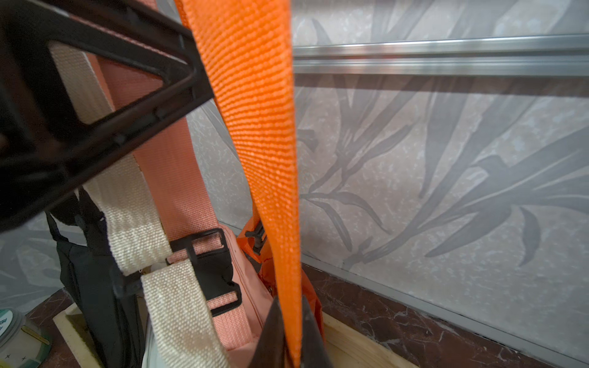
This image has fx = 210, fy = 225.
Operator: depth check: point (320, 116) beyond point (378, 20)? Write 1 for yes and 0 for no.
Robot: 1
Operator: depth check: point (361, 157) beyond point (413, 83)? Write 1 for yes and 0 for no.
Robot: 1
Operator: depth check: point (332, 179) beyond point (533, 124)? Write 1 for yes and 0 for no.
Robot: 1
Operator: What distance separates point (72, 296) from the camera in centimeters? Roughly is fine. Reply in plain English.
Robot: 36 centimetres or so.
